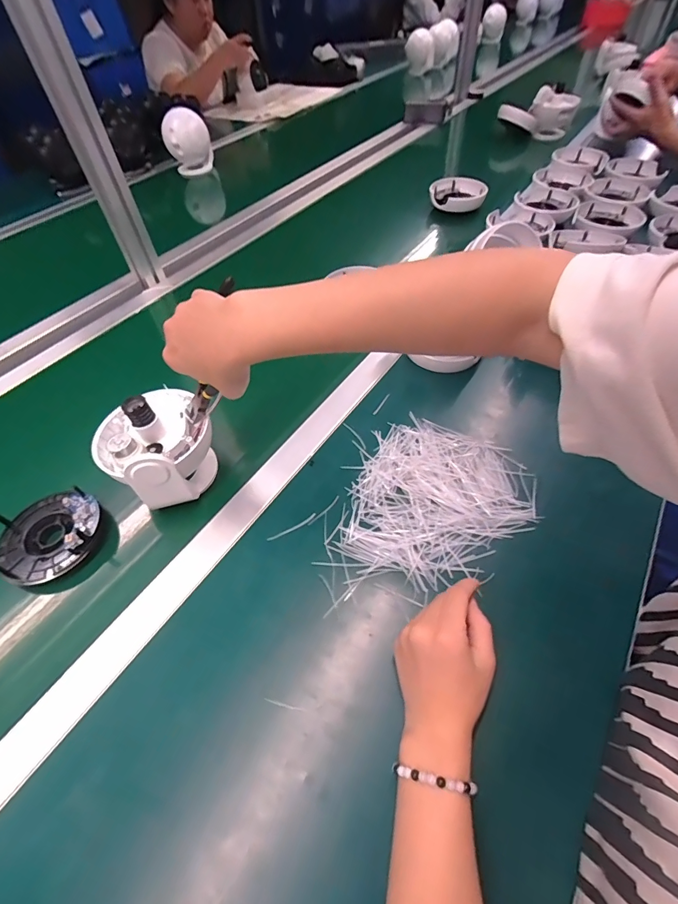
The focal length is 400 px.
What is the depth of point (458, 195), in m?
0.832
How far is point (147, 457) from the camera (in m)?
0.375
